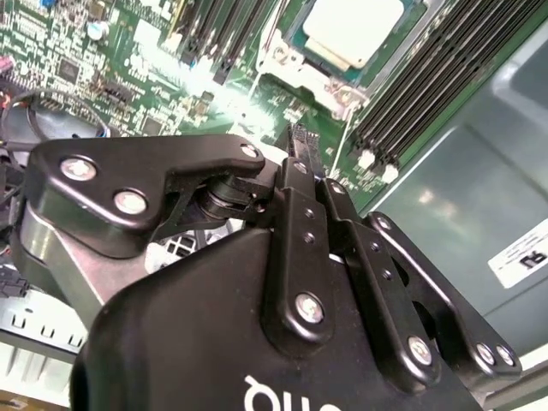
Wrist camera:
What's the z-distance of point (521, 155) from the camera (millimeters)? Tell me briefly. About 164 mm.
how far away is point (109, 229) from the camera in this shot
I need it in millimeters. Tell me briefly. Somewhere near 68 mm.
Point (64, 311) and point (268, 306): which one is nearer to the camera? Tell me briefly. Should be point (268, 306).
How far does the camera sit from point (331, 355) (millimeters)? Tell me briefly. Estimated at 69 mm.
